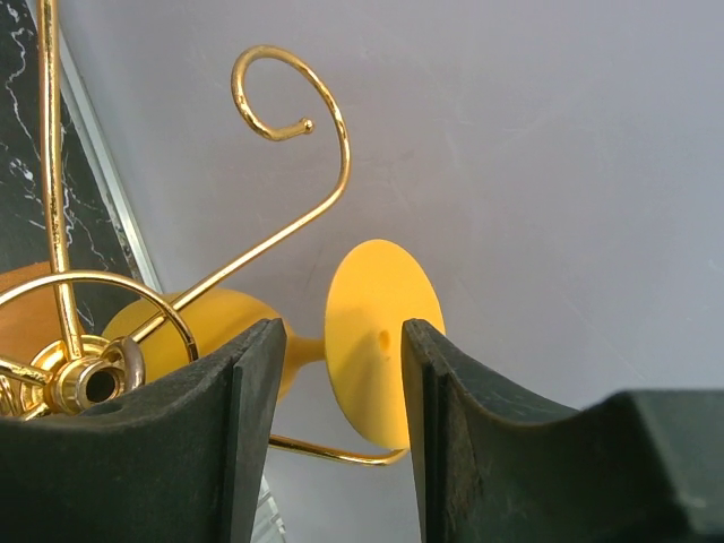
I want to know how far the curled hook seen at (343, 145) is from the camera. (in inches) roughly 6.8 in
Guess how far the spot at (425, 108) is from the lens. (in inches) roughly 9.9 in
What is the direct line distance between the spot at (104, 167) and the spot at (388, 307) in inches? roughly 15.2 in
The spot at (210, 190) is how far from the camera in inches? roughly 15.2 in
